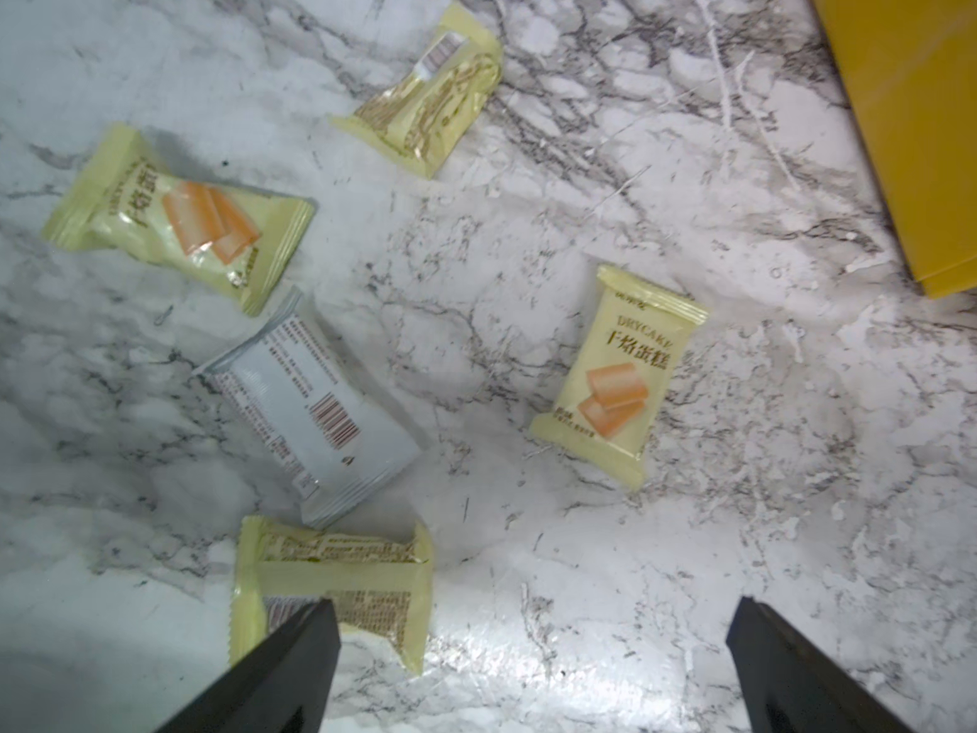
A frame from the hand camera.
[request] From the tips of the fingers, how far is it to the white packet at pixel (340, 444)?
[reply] about 11.3 cm
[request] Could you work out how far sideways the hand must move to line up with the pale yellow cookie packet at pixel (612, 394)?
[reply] 3.7 cm right
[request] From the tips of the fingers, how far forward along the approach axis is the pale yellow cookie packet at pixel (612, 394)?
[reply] about 10.0 cm
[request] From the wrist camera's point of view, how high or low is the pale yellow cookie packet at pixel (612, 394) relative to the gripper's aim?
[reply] 0.1 cm up
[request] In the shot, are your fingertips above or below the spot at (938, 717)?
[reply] above
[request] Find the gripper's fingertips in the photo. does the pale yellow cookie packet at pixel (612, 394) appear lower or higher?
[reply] higher
